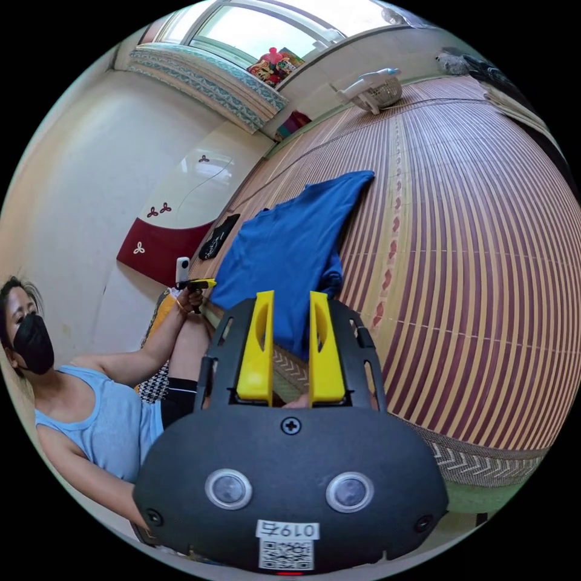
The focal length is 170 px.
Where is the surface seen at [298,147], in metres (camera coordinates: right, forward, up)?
(0.068, 0.967, 1.058)

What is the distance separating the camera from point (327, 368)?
6.8 cm

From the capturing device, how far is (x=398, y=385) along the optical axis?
143 millimetres

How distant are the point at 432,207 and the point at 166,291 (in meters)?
1.57

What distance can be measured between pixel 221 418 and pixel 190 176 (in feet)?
6.69

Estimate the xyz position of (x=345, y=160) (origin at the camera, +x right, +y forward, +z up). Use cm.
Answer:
(17.6, 42.2, 41.8)

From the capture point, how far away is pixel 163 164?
116.4cm

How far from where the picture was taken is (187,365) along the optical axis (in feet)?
2.31

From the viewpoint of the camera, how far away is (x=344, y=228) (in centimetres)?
31.1

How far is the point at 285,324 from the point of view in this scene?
316mm

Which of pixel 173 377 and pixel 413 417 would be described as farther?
pixel 173 377

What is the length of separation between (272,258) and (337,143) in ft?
1.95

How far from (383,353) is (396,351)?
15 mm

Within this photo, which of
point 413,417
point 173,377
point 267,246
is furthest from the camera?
point 173,377

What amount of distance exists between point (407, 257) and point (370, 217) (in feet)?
0.39

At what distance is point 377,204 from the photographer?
0.877ft

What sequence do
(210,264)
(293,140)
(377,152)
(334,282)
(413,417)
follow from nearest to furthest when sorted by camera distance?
(413,417)
(334,282)
(377,152)
(210,264)
(293,140)

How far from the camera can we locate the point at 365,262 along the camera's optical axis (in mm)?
244

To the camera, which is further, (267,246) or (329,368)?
(267,246)

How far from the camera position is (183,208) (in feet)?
4.34

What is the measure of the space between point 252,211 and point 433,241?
0.91 m

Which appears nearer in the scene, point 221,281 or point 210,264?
point 221,281

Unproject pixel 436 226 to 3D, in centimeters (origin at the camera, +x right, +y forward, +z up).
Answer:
(19.8, 16.8, 9.1)
